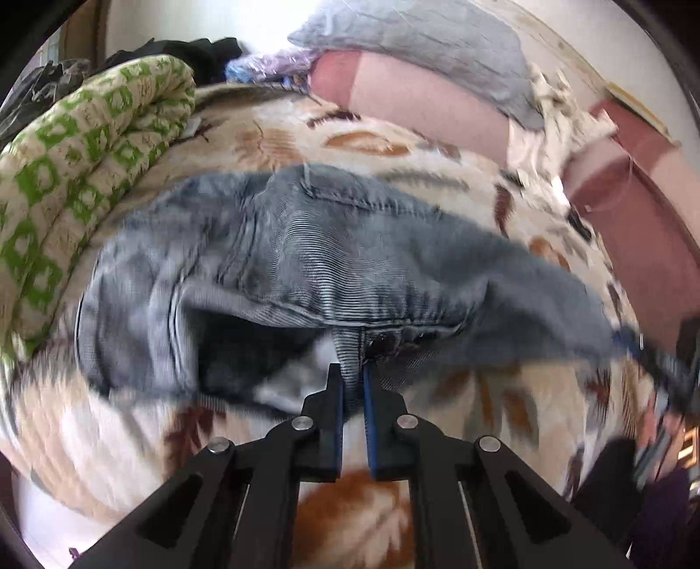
sensor-to-spot at pixel [278, 374] distance	124 mm
the spot at pixel [543, 309] depth value	221 mm
farther item, the spot at pixel [516, 113] vs the spot at pixel [236, 168]	the spot at pixel [516, 113]
the spot at pixel [171, 433] distance from viewpoint	127 mm
the spot at pixel [249, 421]/the spot at pixel [278, 511] farther from lens	the spot at pixel [249, 421]
est. distance the spot at pixel [249, 421] to the spot at pixel [278, 511]	119 mm
